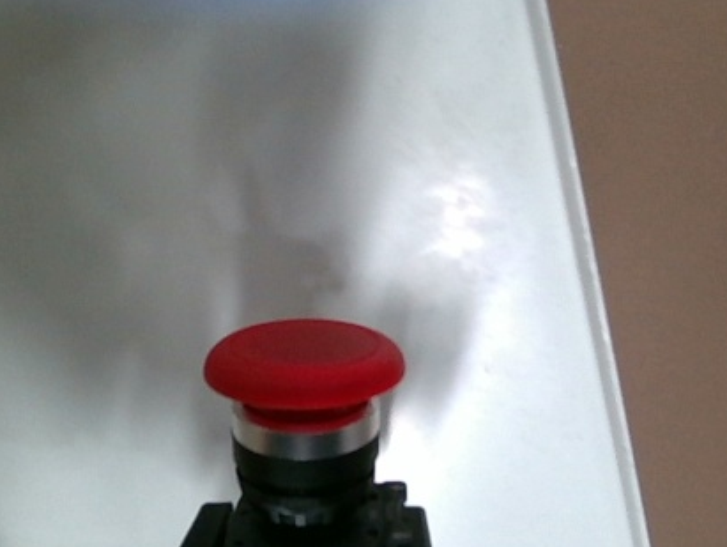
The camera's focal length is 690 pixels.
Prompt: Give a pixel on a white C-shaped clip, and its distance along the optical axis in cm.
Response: The camera can't see the white C-shaped clip from here.

Prompt: What depth would a depth sensor at the camera report for the red cap? Roughly is fine.
Response: The camera is 13 centimeters from the red cap.

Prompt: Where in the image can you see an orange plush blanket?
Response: I don't see an orange plush blanket.

